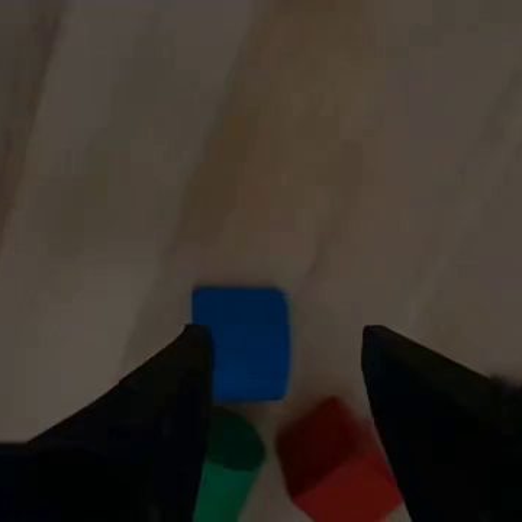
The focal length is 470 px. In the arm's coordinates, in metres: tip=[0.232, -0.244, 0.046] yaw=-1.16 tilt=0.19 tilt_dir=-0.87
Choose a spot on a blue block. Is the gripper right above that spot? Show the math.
Blue block: at (244, 312)
Where the gripper would land: (256, 284)
Gap right in the picture ≈ -0.006 m
Gap up in the picture ≈ -0.006 m
Picture right, in the arm's axes = (cos(yaw), sin(yaw)) = (cos(-1.16), sin(-1.16)) = (0.399, -0.917)
Picture up, in the arm's axes = (-sin(yaw), cos(yaw)) = (0.917, 0.399)
Move = gap right × picture right + gap up × picture up = -0.006 × (0.399, -0.917) + (-0.006) × (0.917, 0.399) = (-0.008, 0.003) m
Target = tip + move = (0.232, -0.244) + (-0.008, 0.003) = (0.224, -0.241) m
Distance to move = √((-0.008)² + 0.003²) = 0.009 m
Lined up (within 0.02 m)? 0.009 < 0.02, so yes
